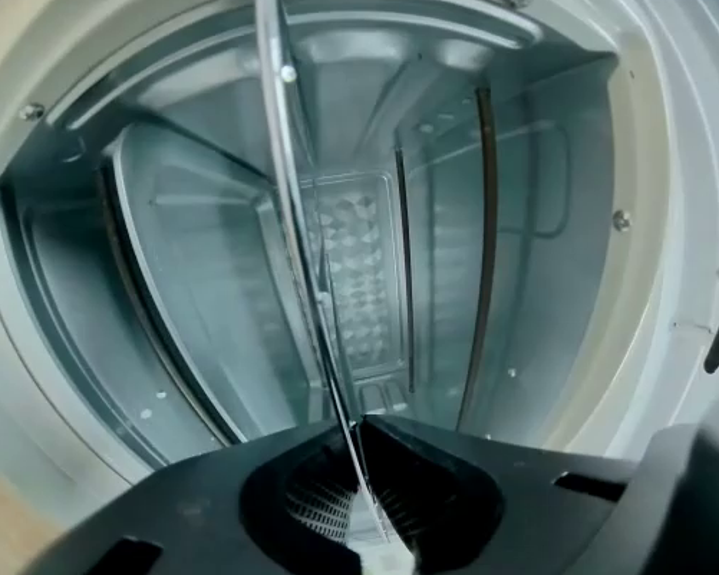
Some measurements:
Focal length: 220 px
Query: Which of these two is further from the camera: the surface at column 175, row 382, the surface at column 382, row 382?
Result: surface at column 382, row 382
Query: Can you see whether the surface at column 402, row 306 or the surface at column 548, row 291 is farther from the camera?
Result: surface at column 402, row 306
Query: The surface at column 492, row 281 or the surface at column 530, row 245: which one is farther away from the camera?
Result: surface at column 492, row 281
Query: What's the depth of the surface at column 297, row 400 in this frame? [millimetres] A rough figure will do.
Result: 244
